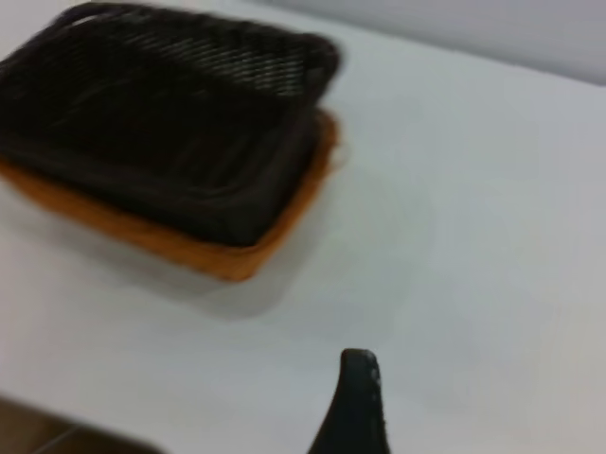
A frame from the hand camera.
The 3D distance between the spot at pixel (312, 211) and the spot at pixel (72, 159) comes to 24.6 centimeters.
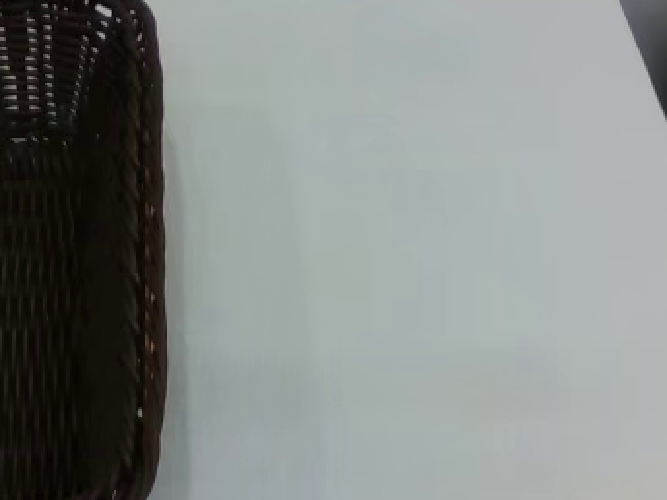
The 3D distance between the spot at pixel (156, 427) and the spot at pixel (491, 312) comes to 22.3 centimeters.
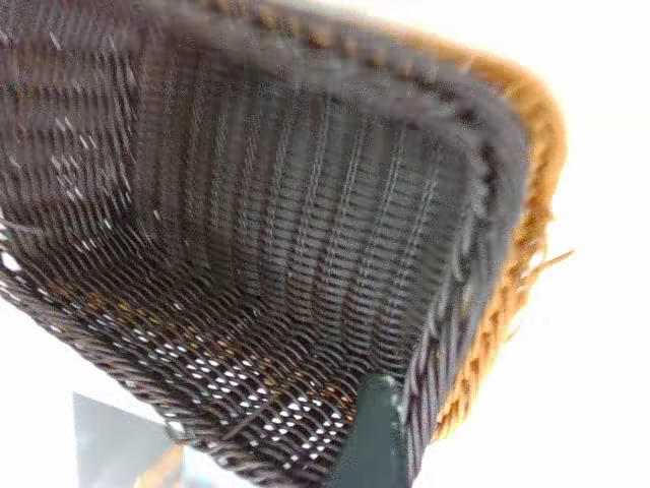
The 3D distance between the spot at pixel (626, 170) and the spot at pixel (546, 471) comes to 20.4 centimeters.
